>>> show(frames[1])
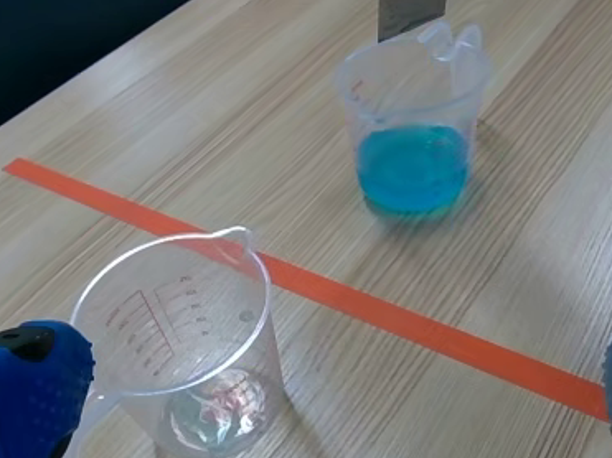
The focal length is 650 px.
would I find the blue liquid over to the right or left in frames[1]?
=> right
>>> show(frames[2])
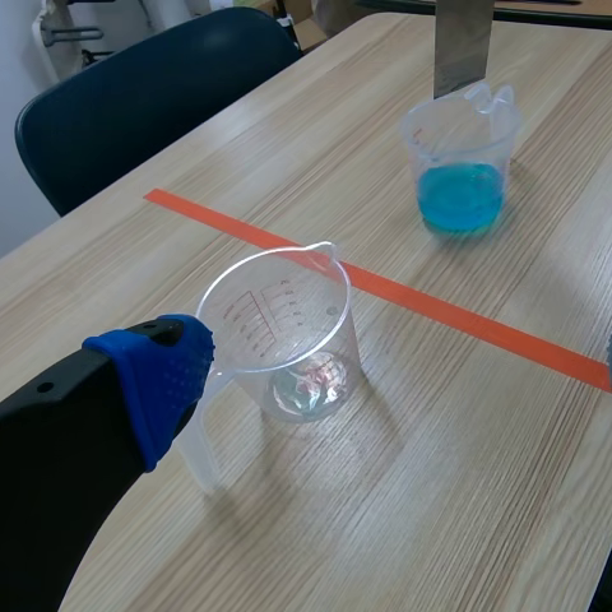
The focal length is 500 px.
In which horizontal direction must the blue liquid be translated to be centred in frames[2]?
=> left
